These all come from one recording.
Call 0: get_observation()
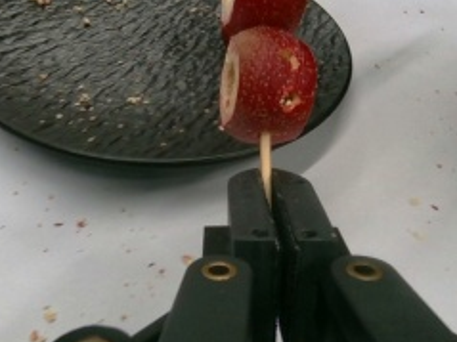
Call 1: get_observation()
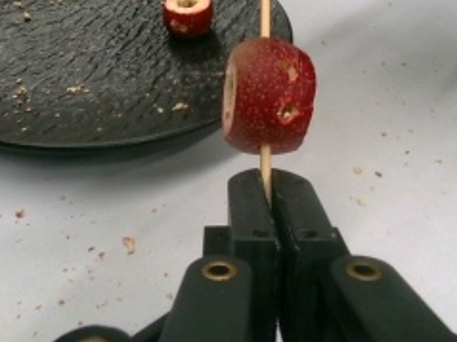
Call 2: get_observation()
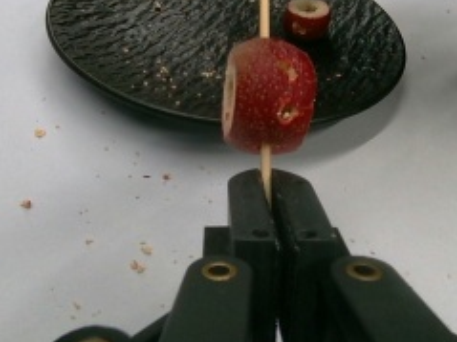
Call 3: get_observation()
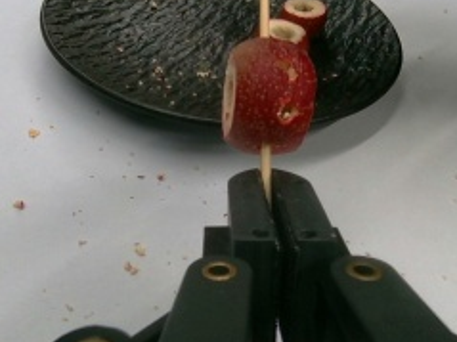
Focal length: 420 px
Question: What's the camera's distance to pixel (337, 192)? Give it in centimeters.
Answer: 19.2

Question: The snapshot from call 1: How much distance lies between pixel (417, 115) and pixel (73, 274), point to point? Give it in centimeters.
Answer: 18.9

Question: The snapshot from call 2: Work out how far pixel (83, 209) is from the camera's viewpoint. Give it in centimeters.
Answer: 16.8

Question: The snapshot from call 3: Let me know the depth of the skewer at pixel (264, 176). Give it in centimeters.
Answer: 9.9

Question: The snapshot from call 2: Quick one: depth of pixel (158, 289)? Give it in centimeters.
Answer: 14.8

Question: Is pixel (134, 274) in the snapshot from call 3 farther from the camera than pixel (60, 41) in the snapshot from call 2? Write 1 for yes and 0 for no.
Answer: 0

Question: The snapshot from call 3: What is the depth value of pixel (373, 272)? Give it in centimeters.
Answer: 7.0

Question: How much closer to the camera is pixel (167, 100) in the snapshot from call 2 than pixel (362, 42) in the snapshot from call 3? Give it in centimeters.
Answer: 6.2

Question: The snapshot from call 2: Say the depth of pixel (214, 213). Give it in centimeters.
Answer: 17.5

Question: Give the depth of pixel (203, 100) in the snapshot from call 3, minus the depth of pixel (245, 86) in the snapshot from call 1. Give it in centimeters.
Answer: 11.3

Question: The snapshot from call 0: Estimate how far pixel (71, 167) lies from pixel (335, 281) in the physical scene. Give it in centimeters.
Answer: 14.7

